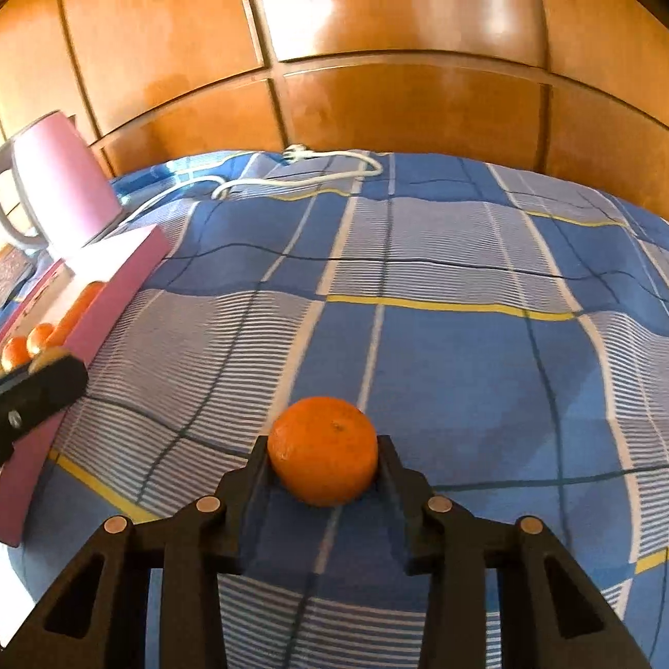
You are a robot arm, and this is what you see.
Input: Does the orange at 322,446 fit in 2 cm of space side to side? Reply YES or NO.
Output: NO
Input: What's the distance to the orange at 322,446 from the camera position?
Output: The orange at 322,446 sits about 9.9 cm away.
